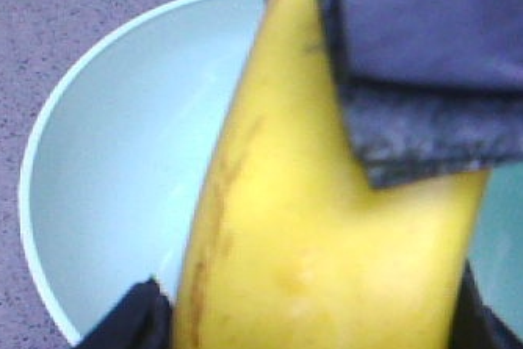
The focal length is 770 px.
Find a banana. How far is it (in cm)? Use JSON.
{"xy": [320, 284], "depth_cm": 9.5}
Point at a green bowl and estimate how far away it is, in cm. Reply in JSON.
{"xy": [124, 132], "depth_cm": 31.0}
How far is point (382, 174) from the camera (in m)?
0.09
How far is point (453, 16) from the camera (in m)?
0.08
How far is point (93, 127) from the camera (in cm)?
28.9
